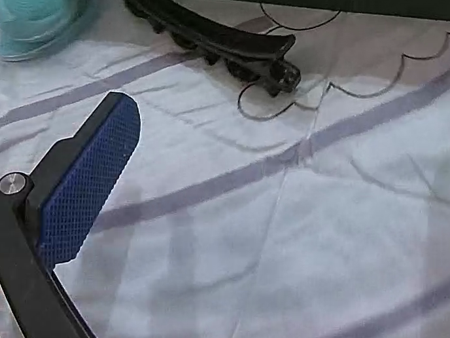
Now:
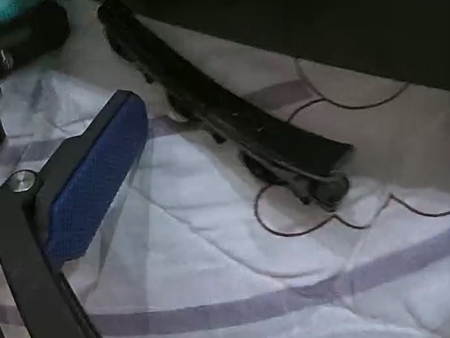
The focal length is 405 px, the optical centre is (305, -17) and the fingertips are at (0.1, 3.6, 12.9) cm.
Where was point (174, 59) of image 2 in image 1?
[176, 7]
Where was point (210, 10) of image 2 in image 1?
out of view
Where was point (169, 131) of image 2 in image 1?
[175, 62]
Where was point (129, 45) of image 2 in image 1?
[143, 4]
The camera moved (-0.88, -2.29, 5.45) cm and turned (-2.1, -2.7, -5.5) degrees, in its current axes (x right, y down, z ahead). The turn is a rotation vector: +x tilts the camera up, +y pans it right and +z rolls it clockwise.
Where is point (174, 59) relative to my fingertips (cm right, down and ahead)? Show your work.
In image 1: (176, 7)
Lens distortion: small
With the camera's turn undone = (176, 7) rotated by (2.1, 2.7, 5.5) degrees = (196, -19)
Parallax in y = -19 − 59 = -78 px
Pixels from centre = -19 − (-17) = -2 px
Depth = (focal length × move down − pixels from centre × move ahead) / parallax = (405 × (-2.29) − (-2) × 5.45) / (-78) = (-927.45 − (-10.9)) / (-78) = -916.55 / (-78) = 11.8 cm
Right of the camera ≈ -4.0 cm
Down from the camera ≈ 2.3 cm
Offset = (right, down, depth) − fingertips = (-4.0, 2.3, 11.8) − (0.1, 3.6, 12.9) = (-4.1, -1.3, -1.1) cm
Would closing now pinch that exact spot? maybe
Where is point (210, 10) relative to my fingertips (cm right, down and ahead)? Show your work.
In image 1: out of view, so can't triangulate
Estimated depth ≈ 11.4 cm
Right of the camera = (x − centre x) × depth / focal length = (210 − 305) × 11.4 / 405 = -2.7 cm
Down from the camera = (y − centre y) × depth / focal length = (10 − (-17)) × 11.4 / 405 = 0.8 cm
Offset = (right, down, depth) − fingertips = (-2.7, 0.8, 11.4) − (0.1, 3.6, 12.9) = (-2.8, -2.8, -1.5) cm
Would closing now pinch that exact spot? no
